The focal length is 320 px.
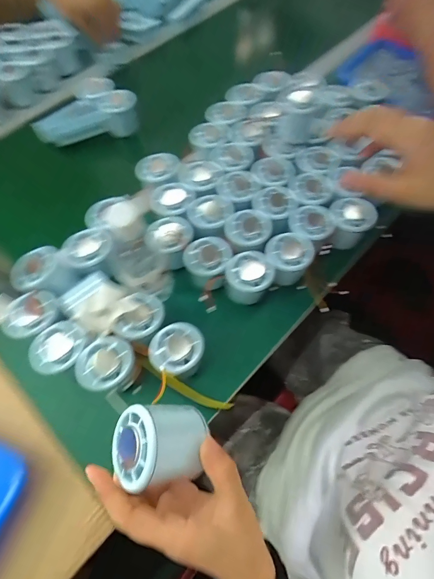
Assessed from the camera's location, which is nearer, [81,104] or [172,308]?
[172,308]

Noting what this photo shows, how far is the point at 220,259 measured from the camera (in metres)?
0.421

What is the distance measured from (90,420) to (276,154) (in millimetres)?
459

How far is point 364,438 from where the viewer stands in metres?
0.385

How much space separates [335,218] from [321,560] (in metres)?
0.404

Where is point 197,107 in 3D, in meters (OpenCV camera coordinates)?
(-0.059, -0.544, 0.954)

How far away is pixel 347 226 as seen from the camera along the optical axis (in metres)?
0.446

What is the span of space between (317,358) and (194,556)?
42.2cm

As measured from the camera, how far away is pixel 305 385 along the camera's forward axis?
61.5 cm

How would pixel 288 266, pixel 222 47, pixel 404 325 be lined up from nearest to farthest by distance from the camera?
pixel 288 266 < pixel 222 47 < pixel 404 325

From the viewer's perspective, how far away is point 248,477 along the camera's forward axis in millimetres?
511

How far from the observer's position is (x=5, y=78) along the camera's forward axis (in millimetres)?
586

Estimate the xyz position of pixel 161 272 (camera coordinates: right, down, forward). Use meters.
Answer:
(-0.068, -0.021, 0.391)

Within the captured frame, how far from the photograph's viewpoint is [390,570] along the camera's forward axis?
9.08 inches

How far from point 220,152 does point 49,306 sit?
13.40 inches

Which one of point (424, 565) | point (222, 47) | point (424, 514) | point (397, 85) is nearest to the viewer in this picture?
point (424, 565)

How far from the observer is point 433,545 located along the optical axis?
0.223 metres

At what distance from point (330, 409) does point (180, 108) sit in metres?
0.931

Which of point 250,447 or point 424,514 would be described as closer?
point 424,514

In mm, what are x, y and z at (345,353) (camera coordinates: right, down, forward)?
(234, 117, 583)

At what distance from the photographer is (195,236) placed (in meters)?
0.440

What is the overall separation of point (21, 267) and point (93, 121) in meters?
0.323

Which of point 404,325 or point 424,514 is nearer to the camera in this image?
point 424,514
